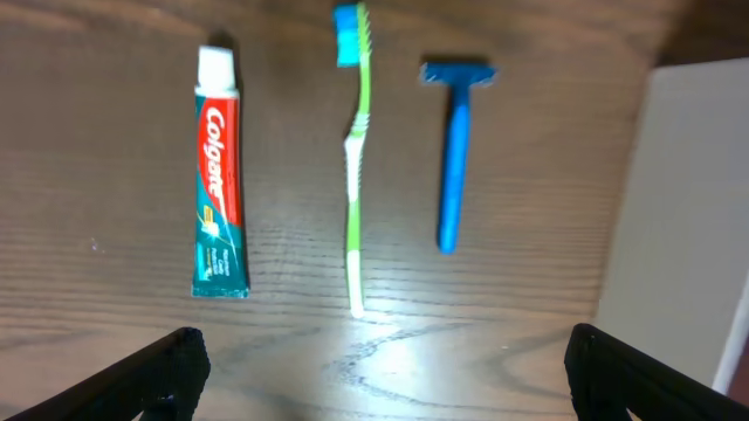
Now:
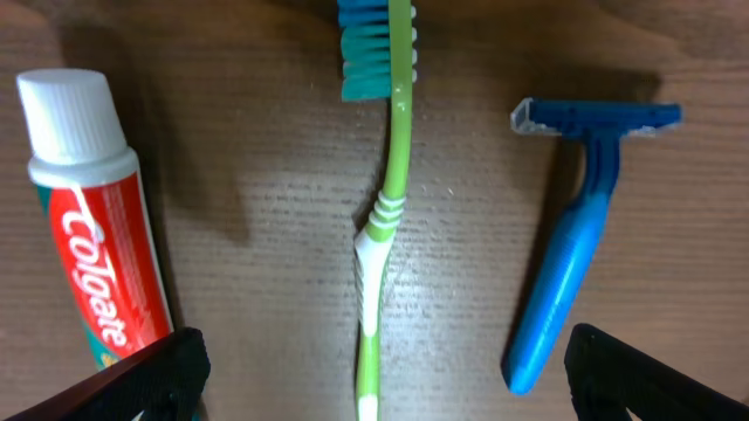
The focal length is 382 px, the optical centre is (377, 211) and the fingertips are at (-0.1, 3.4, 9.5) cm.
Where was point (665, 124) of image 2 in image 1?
[490, 76]
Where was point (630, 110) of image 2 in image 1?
[474, 69]
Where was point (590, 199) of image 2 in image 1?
[458, 108]
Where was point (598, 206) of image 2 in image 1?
[462, 111]
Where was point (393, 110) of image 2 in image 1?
[360, 68]
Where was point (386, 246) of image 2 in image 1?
[361, 140]
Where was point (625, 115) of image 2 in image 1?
[472, 71]
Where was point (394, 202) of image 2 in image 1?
[365, 115]
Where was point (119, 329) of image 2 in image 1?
[220, 184]
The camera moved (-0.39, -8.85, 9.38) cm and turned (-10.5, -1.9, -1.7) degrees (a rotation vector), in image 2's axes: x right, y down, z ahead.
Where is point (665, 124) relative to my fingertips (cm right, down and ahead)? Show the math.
In image 1: (490, 76)
Lens distortion: small
Corrected for the turn = (490, 76) rotated by (10.5, 1.9, 1.7) degrees = (520, -7)
Parallax in x = 520 − 665 = -145 px
Pixels from centre = 520 − 377 = 143 px
Depth = (focal length × move right − pixels from centre × move ahead) / parallax = (382 × (-0.39) − 143 × 9.38) / (-145) = (-148.98 − 1341.34) / (-145) = -1490.32 / (-145) = 10.3 cm
Right of the camera = (x − centre x) × depth / focal length = (665 − 377) × 10.3 / 382 = 7.8 cm
Down from the camera = (y − centre y) × depth / focal length = (124 − 211) × 10.3 / 382 = -2.3 cm
Offset = (right, down, depth) − fingertips = (7.8, -2.3, 10.3) − (-0.1, 3.4, 9.5) = (7.9, -5.7, 0.8) cm
Between the fingers? no
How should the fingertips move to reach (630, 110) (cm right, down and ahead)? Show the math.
In image 1: (474, 69)
Lens distortion: small
Corrected for the turn = (474, 69) rotated by (10.5, 1.9, 1.7) degrees = (503, -16)
Parallax in x = 503 − 630 = -127 px
Pixels from centre = 503 − 377 = 126 px
Depth = (focal length × move right − pixels from centre × move ahead) / parallax = (382 × (-0.39) − 126 × 9.38) / (-127) = (-148.98 − 1181.88) / (-127) = -1330.86 / (-127) = 10.5 cm
Right of the camera = (x − centre x) × depth / focal length = (630 − 377) × 10.5 / 382 = 7.0 cm
Down from the camera = (y − centre y) × depth / focal length = (110 − 211) × 10.5 / 382 = -2.8 cm
Offset = (right, down, depth) − fingertips = (7.0, -2.8, 10.5) − (-0.1, 3.4, 9.5) = (7.1, -6.2, 1.0) cm
Between the fingers? no
